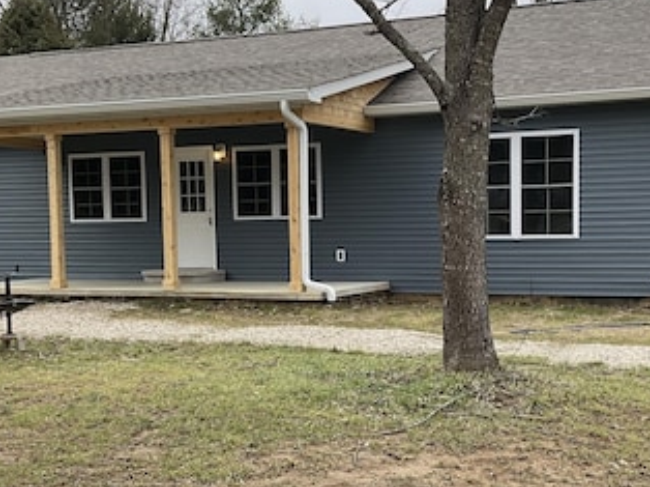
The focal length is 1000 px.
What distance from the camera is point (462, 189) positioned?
20.9ft

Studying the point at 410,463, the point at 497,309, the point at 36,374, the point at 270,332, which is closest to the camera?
the point at 410,463

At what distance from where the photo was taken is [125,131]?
1409 cm

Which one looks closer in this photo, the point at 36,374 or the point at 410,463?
the point at 410,463

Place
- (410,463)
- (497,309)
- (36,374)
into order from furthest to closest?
(497,309) > (36,374) > (410,463)

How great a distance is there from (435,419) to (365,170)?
856 centimetres

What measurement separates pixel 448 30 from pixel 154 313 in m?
6.64

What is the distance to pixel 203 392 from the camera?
6491 mm

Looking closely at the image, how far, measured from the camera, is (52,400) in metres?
6.42

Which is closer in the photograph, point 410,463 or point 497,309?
point 410,463

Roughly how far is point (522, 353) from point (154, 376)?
3160mm

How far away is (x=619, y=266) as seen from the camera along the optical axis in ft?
40.3

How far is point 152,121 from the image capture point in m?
13.0

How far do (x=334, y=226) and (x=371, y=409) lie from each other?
833 cm

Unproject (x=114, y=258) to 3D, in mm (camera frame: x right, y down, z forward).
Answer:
(-3281, 239, 15810)

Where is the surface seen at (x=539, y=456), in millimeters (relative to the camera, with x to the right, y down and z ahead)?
(1074, 1068, 4890)

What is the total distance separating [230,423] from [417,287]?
824 centimetres

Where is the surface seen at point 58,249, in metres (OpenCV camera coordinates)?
(-3.64, 0.10, 13.89)

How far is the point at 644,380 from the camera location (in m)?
7.04

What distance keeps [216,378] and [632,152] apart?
7.14 meters

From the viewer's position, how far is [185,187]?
49.6 feet

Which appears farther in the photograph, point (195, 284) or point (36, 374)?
point (195, 284)

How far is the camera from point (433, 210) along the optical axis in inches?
537
